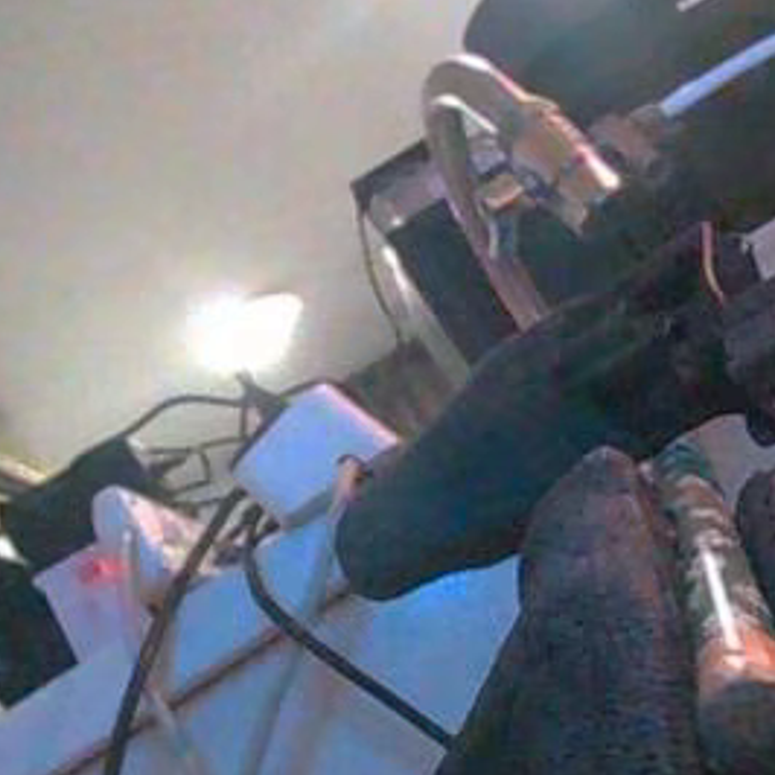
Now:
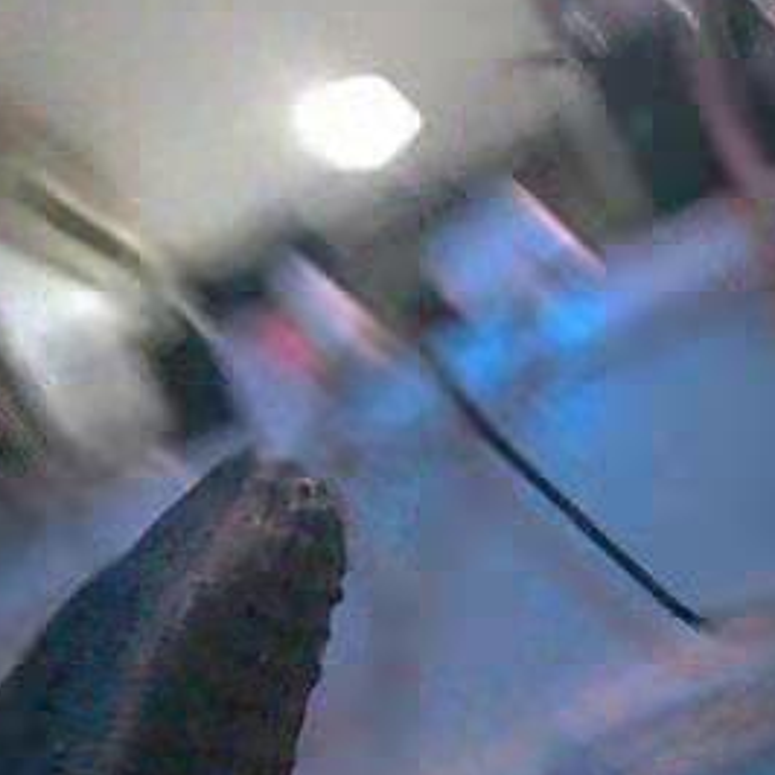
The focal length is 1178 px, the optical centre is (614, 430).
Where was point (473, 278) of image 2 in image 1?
[278, 473]
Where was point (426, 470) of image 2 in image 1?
[254, 686]
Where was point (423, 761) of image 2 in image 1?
out of view
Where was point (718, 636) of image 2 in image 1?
out of view
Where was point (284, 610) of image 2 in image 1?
on the gripper
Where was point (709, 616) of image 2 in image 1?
out of view
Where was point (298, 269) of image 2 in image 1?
[105, 496]
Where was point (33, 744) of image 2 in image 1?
on the gripper
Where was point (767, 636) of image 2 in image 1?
out of view
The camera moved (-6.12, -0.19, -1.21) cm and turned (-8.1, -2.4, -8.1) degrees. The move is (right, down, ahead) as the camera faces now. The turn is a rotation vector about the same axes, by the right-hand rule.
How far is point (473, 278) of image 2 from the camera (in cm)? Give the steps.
In image 1: (278, 473)
Lens distortion: small
Corrected for the turn = (278, 473) rotated by (8.1, 2.4, 8.1) degrees = (337, 263)
Parallax in x = 337 − 473 = -136 px
Pixels from centre = 337 − 614 = -277 px
Depth = (focal length × move right − pixels from centre × move ahead) / parallax = (1178 × (-6.12) − (-277) × (-1.21)) / (-136) = (-7209.36 − 335.17) / (-136) = -7544.53 / (-136) = 55.5 cm
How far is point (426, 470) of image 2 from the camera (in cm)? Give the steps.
In image 1: (254, 686)
Lens distortion: small
Corrected for the turn = (254, 686) rotated by (8.1, 2.4, 8.1) degrees = (293, 466)
Parallax in x = 293 − 426 = -133 px
Pixels from centre = 293 − 614 = -321 px
Depth = (focal length × move right − pixels from centre × move ahead) / parallax = (1178 × (-6.12) − (-321) × (-1.21)) / (-133) = (-7209.36 − 388.41) / (-133) = -7597.77 / (-133) = 57.1 cm
